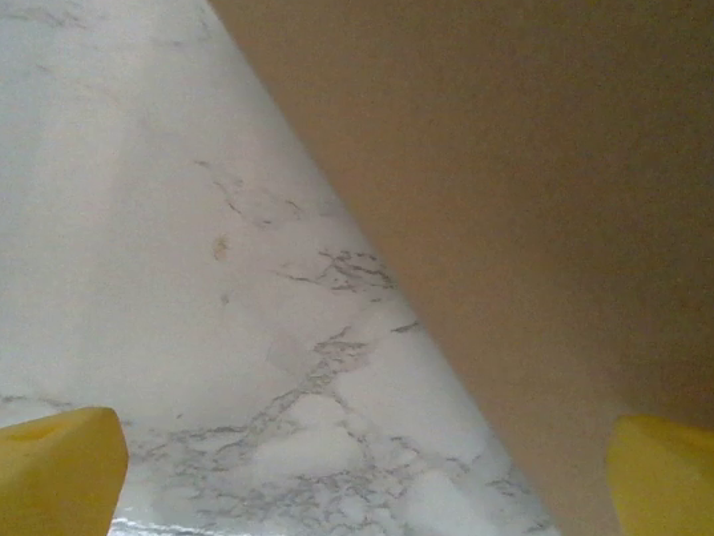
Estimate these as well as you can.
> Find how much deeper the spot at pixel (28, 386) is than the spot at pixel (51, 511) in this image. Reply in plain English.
Close to 7.7 centimeters.
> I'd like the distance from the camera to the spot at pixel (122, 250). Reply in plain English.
Looks like 15.9 centimeters.
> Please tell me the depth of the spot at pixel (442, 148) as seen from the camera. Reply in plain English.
That's 10.6 centimeters.
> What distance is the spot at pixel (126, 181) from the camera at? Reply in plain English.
Roughly 15.9 centimeters from the viewpoint.
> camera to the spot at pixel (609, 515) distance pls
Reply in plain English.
Roughly 13.1 centimeters from the viewpoint.
